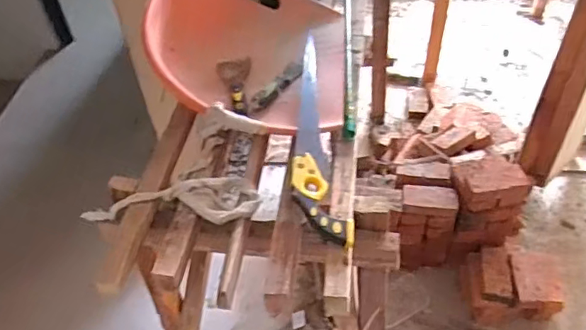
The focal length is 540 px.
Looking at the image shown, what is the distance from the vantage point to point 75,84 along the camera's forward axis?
2.260 m

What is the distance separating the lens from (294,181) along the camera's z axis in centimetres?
86.0

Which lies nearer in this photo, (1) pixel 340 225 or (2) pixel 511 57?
(1) pixel 340 225

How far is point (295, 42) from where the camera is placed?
123.0 centimetres

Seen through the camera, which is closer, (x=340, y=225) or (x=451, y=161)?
(x=340, y=225)

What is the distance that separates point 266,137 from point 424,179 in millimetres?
863

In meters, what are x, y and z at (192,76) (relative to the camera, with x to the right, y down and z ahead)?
(-0.216, -0.192, 1.160)

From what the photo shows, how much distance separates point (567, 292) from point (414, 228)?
0.529m

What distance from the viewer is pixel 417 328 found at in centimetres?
155.5

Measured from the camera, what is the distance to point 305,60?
1068 millimetres

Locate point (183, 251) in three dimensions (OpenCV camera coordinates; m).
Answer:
(-0.170, 0.134, 0.846)

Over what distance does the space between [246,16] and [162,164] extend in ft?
1.343

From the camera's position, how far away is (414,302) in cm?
163.4

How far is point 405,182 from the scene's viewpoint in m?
1.687

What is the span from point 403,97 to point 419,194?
0.731 meters

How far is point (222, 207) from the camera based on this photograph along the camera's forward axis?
913mm

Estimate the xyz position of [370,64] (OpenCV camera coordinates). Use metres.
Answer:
(0.292, -0.378, 1.989)

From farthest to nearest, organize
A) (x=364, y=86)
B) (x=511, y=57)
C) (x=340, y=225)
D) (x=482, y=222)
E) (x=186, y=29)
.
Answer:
(x=511, y=57), (x=364, y=86), (x=482, y=222), (x=186, y=29), (x=340, y=225)

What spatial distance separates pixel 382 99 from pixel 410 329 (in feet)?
3.029

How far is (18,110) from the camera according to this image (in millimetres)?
2177

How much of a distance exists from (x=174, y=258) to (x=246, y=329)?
2.845 ft

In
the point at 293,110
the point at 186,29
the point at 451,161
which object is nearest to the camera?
the point at 293,110

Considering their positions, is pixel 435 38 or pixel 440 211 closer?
pixel 440 211
